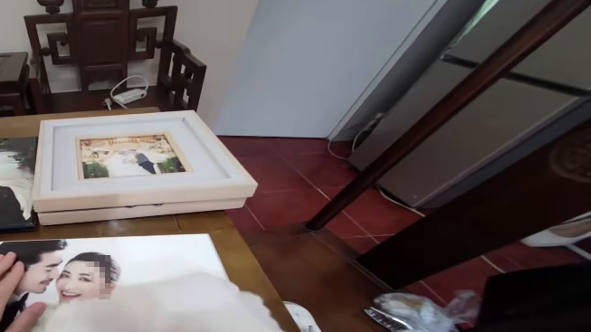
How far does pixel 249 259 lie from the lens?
13.13 inches

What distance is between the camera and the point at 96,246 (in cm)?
25.2

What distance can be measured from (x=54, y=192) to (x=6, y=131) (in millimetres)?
366

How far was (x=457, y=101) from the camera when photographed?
2.241ft

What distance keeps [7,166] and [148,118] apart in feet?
0.851

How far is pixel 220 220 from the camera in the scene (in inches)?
15.12

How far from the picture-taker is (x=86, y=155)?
0.370m

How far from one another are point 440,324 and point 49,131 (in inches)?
31.96

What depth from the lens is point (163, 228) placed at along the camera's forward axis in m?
0.338

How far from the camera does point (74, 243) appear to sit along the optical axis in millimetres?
244

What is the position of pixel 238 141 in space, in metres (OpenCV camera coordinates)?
(-0.308, -0.249, 2.293)

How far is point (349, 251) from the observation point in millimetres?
862

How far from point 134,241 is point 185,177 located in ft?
0.433

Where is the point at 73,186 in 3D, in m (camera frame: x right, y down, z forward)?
(-0.220, 0.009, 0.290)

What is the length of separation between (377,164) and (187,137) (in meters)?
0.411

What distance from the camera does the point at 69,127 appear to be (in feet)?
1.351

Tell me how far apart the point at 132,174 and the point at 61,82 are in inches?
47.44

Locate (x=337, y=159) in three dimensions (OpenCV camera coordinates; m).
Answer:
(0.250, -0.042, 2.467)
